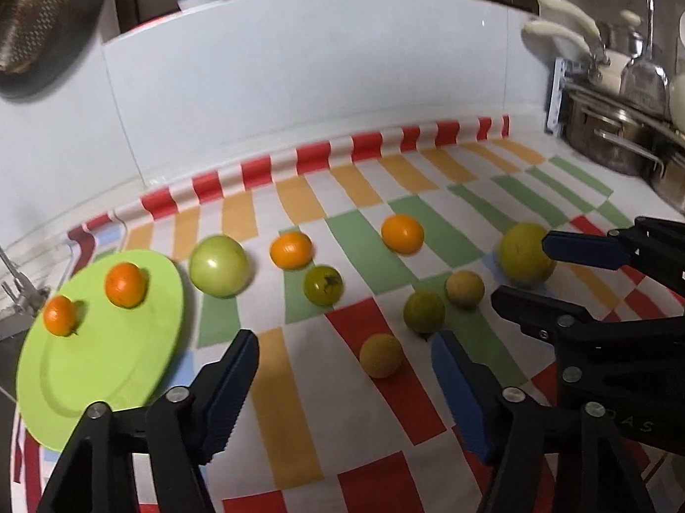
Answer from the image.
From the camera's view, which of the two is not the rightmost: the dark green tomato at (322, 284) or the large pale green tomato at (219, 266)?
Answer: The large pale green tomato
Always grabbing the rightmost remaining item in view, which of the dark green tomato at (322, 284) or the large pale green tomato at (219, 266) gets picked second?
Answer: The large pale green tomato
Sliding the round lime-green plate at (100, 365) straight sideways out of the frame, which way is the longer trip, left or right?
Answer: Right
